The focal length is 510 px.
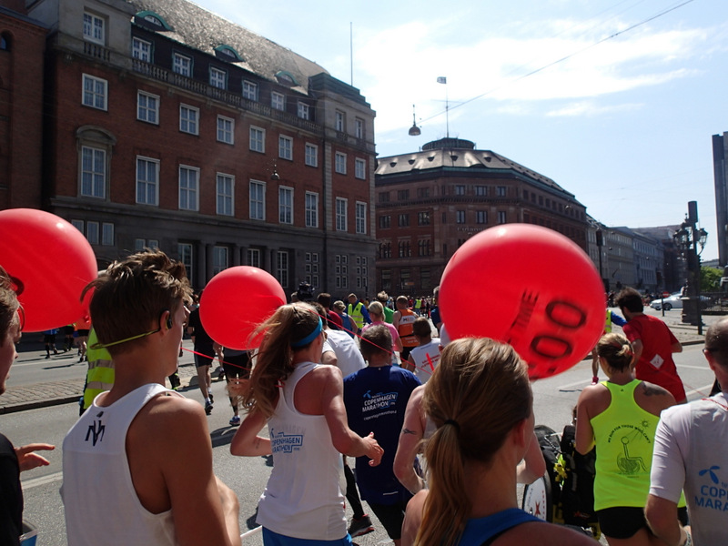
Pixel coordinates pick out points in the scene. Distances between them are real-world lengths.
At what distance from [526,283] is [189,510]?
1740mm

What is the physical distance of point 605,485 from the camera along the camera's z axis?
10.6ft

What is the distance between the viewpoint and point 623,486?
10.4 feet

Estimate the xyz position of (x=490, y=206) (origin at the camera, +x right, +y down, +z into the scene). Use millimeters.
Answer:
(18180, -9648, 72938)

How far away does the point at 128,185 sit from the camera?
2698 centimetres

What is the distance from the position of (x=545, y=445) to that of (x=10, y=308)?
13.1ft

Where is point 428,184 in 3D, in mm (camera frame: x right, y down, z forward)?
(9143, -12644, 72062)

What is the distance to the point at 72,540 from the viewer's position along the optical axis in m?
1.69

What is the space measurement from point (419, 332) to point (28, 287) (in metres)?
4.13

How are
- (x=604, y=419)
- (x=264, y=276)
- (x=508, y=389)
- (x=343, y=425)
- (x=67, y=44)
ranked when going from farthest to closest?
(x=67, y=44)
(x=264, y=276)
(x=604, y=419)
(x=343, y=425)
(x=508, y=389)

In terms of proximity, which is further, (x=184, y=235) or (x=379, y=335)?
(x=184, y=235)

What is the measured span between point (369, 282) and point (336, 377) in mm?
38051

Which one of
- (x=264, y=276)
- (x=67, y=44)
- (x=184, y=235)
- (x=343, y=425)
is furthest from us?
(x=184, y=235)

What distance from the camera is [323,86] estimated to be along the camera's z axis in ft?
126

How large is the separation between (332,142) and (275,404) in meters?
37.4

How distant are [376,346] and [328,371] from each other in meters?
1.02

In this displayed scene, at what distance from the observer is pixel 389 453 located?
3594mm

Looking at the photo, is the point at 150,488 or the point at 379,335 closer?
the point at 150,488

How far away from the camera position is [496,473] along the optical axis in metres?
1.51

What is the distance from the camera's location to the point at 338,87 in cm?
3962

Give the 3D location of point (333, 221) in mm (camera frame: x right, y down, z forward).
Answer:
(-2336, -3940, 38750)

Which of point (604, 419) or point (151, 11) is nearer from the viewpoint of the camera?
point (604, 419)

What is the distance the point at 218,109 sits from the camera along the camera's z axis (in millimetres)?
31594
